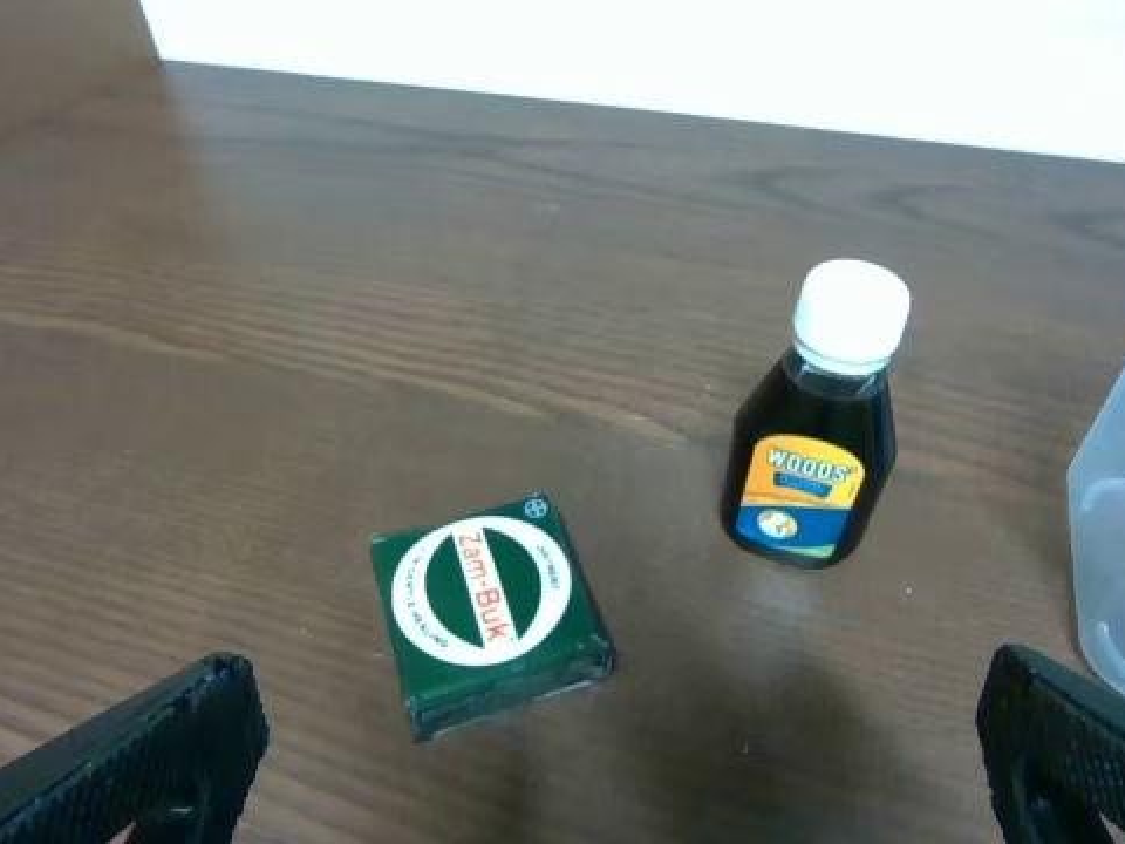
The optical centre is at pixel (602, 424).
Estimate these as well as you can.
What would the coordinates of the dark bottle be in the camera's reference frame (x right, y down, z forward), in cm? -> (6.6, 0.0, 23.6)
